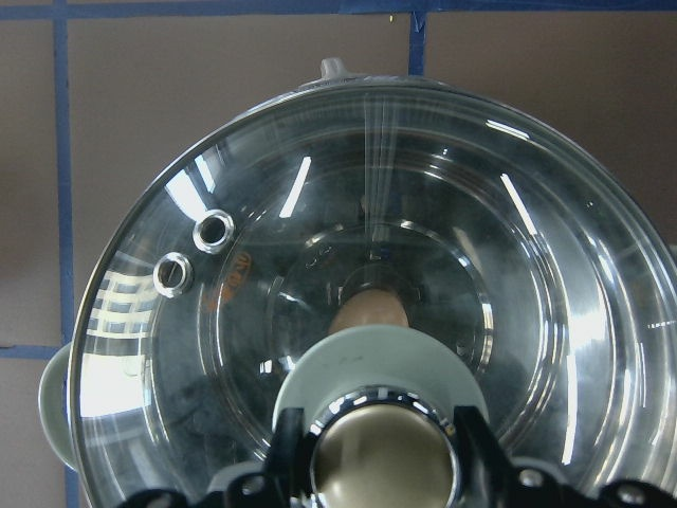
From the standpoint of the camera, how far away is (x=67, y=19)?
328 mm

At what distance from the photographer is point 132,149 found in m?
0.33

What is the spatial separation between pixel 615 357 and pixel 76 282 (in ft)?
1.09

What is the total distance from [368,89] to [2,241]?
11.88 inches

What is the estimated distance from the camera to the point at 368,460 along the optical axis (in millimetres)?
131

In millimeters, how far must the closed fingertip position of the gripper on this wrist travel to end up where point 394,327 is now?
35

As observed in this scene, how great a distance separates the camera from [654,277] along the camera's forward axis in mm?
181

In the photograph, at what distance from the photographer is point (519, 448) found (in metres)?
0.24

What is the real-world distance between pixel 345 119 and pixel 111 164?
209 mm

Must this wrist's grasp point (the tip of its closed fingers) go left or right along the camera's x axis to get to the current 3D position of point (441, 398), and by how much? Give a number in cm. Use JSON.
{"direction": "right", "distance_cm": 1.9}

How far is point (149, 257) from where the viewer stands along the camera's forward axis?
0.20 meters

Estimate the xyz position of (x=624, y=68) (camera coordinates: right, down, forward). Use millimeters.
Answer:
(174, -113, 303)

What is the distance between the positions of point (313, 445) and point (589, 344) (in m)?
0.14

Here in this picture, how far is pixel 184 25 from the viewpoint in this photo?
32.2 centimetres

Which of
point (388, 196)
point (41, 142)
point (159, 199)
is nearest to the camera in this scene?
point (159, 199)

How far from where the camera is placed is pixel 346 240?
0.26 meters

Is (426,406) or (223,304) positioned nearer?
(426,406)

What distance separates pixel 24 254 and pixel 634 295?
37.2 cm

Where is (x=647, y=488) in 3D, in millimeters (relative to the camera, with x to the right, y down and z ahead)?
(63, 50, 101)

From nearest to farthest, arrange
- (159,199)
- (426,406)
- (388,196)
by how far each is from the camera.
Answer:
(426,406) < (159,199) < (388,196)

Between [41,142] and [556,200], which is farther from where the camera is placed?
[41,142]

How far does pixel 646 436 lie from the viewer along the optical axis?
0.19 meters

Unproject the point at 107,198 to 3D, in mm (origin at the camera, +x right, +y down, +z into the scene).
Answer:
(-163, -36, 336)

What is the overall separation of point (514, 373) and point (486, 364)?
0.02 metres

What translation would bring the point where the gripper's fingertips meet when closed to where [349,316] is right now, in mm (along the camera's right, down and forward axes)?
(-8, -25, 99)

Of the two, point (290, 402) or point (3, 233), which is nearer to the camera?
point (290, 402)

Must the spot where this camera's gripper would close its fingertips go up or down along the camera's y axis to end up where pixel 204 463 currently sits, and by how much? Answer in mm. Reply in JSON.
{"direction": "down", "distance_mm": 38}
